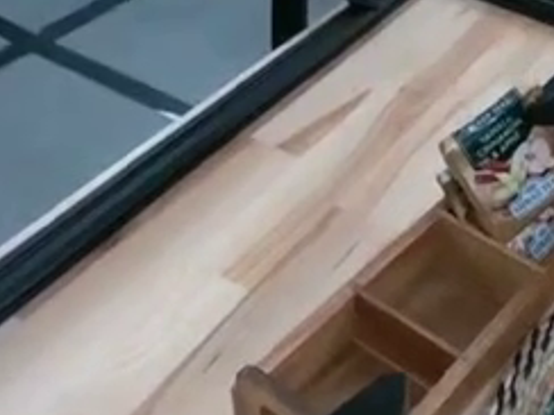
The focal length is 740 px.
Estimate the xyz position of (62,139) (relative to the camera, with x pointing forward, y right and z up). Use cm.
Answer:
(196.1, -51.0, 16.0)

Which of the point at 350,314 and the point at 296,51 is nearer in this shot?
the point at 350,314

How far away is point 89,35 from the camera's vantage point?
234.9cm

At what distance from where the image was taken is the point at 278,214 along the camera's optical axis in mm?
486

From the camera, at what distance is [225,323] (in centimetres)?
42.0

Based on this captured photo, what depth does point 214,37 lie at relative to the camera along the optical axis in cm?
235.3

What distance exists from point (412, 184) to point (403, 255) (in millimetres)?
124

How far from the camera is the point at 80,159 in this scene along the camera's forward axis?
189.7 cm

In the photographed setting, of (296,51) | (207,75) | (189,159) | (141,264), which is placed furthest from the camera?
(207,75)

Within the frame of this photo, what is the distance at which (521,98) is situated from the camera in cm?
39.7

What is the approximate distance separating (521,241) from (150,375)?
213 millimetres

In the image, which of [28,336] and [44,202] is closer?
[28,336]

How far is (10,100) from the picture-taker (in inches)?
82.17

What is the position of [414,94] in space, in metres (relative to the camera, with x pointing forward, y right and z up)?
(0.590, 0.111, 0.091)

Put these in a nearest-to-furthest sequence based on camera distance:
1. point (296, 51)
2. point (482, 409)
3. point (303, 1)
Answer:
point (482, 409) → point (296, 51) → point (303, 1)

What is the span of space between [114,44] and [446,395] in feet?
6.97

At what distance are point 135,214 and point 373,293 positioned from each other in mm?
173

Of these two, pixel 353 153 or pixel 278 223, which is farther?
pixel 353 153

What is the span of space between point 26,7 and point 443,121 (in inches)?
84.46

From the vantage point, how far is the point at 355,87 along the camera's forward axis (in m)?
0.59

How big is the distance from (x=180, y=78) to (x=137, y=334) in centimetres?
181.7

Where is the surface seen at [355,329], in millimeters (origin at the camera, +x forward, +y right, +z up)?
(383, 41, -64)

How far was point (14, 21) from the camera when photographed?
2.40 meters
